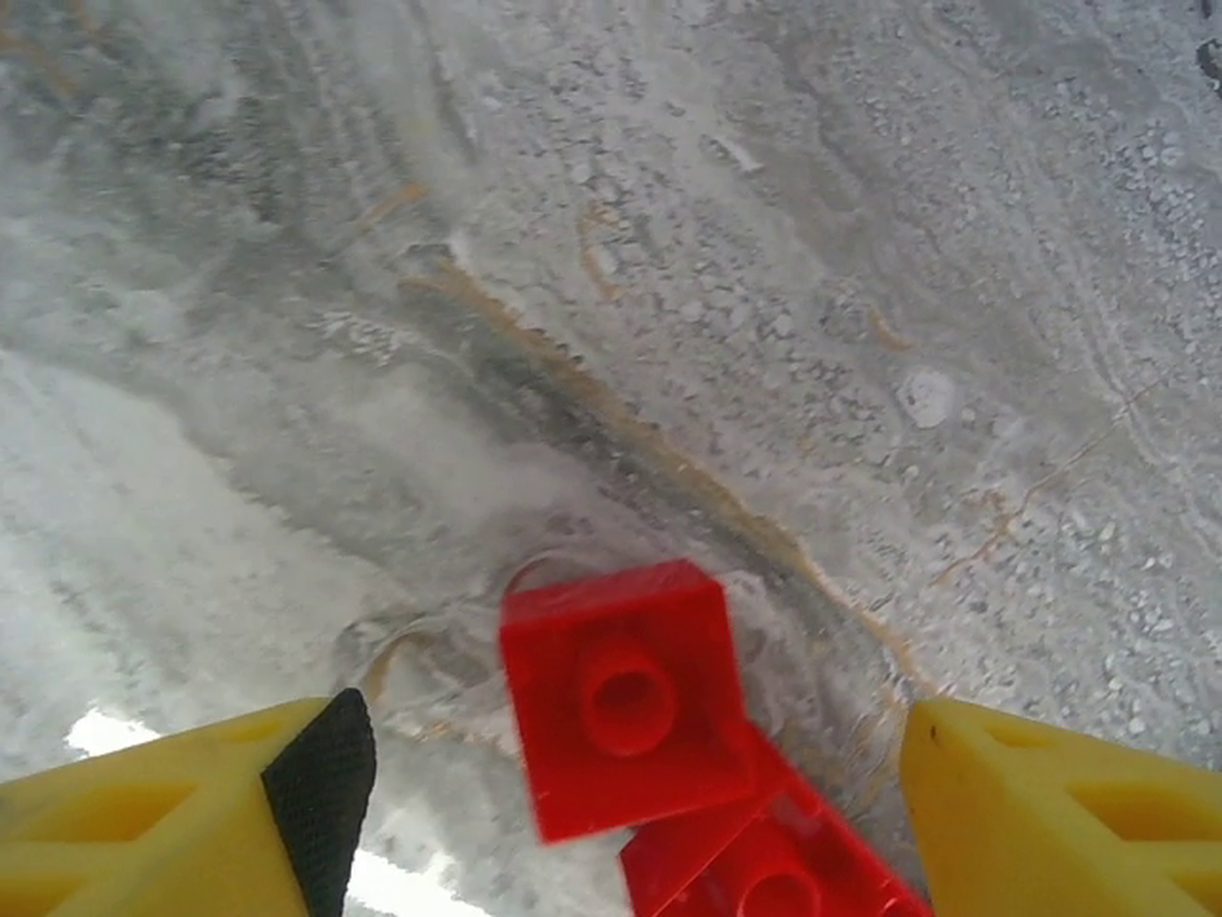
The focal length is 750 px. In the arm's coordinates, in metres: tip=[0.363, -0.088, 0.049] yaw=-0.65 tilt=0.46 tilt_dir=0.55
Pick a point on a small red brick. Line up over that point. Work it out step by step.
Small red brick: pixel (623, 698)
Where the gripper would land: (612, 702)
Gap right in the image: about 0.001 m
Gap up in the image: about 0.000 m
Image right, in the arm's axes = (cos(yaw), sin(yaw)) = (cos(-0.65), sin(-0.65)) = (0.796, -0.605)
Image up, in the arm's axes = (-sin(yaw), cos(yaw)) = (0.605, 0.796)
Move = gap right * image right + gap up * image up = 0.001 * (0.796, -0.605) + 0.000 * (0.605, 0.796) = (0.001, -0.001) m
Target = tip + move = (0.363, -0.088) + (0.001, -0.001) = (0.364, -0.089) m
Length of the move = sqrt(0.001^2 + (-0.001)^2) = 0.001 m
Lined up before the move (within 0.02 m)? 0.001 < 0.02, so yes
